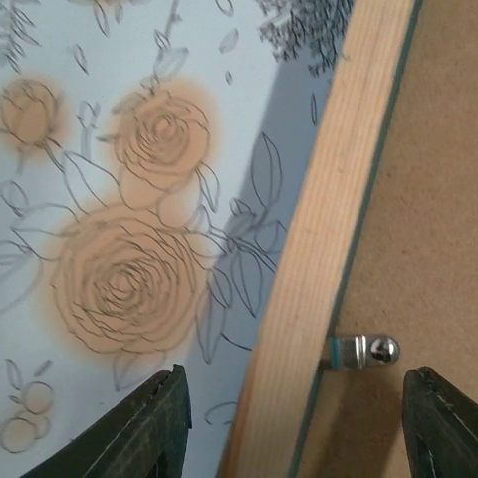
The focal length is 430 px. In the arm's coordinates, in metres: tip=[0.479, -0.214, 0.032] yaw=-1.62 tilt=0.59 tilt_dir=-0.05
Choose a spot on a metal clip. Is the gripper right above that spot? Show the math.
Metal clip: at (354, 353)
Where the gripper would land: (294, 393)
Error right in the picture ≈ 0.015 m
Error up in the picture ≈ 0.008 m
Picture right, in the arm's axes = (cos(yaw), sin(yaw)) = (cos(-1.62), sin(-1.62)) = (-0.049, -0.999)
Picture up, in the arm's axes = (-sin(yaw), cos(yaw)) = (0.999, -0.049)
Move = error right × picture right + error up × picture up = 0.015 × (-0.049, -0.999) + 0.008 × (0.999, -0.049) = (0.007, -0.015) m
Target = tip + move = (0.479, -0.214) + (0.007, -0.015) = (0.486, -0.229) m
Distance to move = √(0.007² + (-0.015)²) = 0.017 m
Lined up (within 0.02 m)? 0.017 < 0.02, so yes
